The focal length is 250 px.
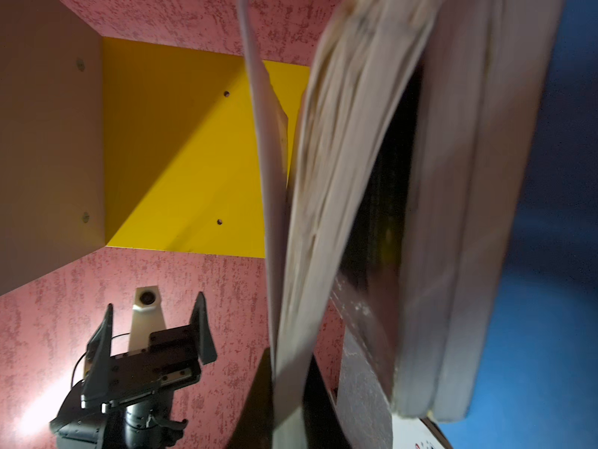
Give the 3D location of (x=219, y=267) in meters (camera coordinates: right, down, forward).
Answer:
(-0.197, 0.099, 0.607)

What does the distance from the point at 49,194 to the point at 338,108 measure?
24.3 centimetres

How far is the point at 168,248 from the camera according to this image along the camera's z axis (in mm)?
269

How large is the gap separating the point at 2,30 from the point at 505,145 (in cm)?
27.2

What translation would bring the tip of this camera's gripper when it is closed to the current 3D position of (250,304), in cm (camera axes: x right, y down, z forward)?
(-11.8, 14.0, 53.5)

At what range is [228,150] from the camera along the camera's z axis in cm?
26.4

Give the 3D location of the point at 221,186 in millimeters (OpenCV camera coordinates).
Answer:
(-85, -39, 268)

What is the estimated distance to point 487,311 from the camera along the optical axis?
0.093 metres

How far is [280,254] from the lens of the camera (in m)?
0.073

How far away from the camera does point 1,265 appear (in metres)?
0.154

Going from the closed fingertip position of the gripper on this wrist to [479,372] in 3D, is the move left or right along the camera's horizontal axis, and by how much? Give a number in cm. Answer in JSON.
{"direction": "right", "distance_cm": 7.3}

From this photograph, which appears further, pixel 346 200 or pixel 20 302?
pixel 20 302

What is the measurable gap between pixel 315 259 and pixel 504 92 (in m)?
0.074

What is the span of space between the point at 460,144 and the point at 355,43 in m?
0.045

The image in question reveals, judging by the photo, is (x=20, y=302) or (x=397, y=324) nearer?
(x=397, y=324)

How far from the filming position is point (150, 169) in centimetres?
25.4

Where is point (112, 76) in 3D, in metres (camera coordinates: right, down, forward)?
(-0.187, -0.139, 0.236)

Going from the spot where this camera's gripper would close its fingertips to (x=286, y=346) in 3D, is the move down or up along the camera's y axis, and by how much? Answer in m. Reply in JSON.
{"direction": "up", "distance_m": 0.017}

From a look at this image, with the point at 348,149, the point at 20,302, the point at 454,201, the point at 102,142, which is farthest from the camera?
the point at 20,302

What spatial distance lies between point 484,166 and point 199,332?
1.056 feet

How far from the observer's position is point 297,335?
0.226ft

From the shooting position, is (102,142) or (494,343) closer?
(494,343)

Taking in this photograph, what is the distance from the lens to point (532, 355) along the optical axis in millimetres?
81

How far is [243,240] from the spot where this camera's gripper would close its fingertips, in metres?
0.195

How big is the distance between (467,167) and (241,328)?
0.645 m

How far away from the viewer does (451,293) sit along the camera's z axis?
9.0 centimetres

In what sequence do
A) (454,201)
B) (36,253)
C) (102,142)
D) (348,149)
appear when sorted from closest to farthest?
(348,149)
(454,201)
(36,253)
(102,142)
